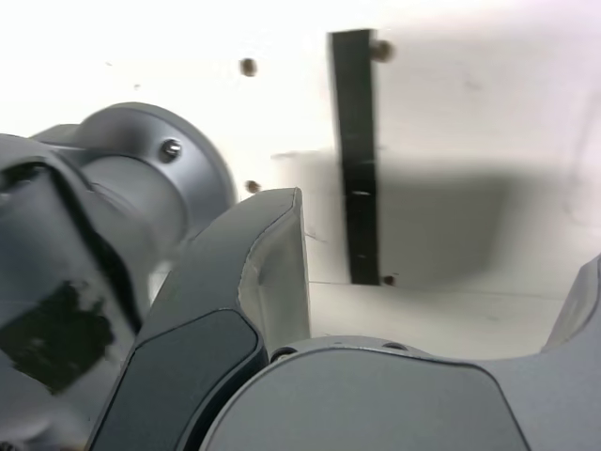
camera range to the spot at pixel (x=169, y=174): 20.5 cm
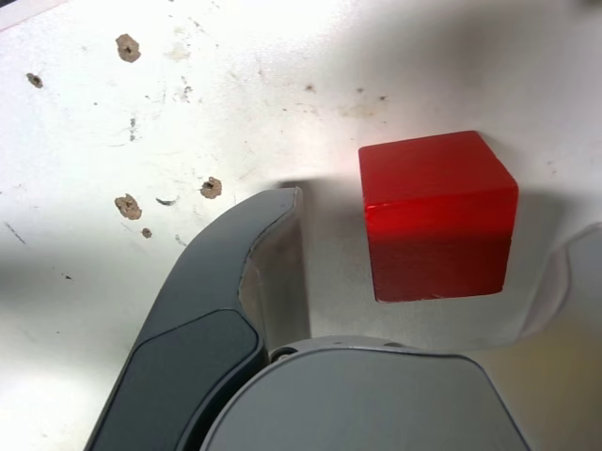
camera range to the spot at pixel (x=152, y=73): 12.4 cm
